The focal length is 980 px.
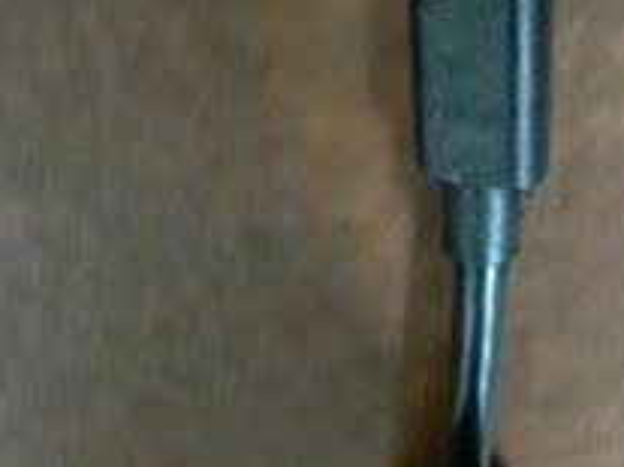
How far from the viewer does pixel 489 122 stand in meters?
0.07

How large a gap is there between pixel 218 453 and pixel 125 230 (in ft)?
0.08

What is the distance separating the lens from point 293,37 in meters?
0.08

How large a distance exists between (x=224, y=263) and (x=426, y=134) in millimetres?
23

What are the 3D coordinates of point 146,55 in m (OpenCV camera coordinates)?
(-0.013, -0.014, 0.081)

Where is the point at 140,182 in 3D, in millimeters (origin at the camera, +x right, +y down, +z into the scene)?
(-14, -4, 87)

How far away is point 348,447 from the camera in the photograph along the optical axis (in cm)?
9.6

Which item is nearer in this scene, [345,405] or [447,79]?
[447,79]

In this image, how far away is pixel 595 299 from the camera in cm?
8.4

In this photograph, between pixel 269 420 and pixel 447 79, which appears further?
pixel 269 420

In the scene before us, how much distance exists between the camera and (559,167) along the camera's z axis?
0.260 feet

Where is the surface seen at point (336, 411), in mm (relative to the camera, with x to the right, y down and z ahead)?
(3, 17, 94)

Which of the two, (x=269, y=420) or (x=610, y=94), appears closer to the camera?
(x=610, y=94)

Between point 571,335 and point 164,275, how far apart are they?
3.7cm

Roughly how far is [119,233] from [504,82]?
0.04 m

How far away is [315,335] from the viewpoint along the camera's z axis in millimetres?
91

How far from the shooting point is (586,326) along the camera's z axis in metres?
0.09

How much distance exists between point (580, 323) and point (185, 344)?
36mm

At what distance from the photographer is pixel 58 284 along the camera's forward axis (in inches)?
3.66

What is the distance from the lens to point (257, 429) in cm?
9.7
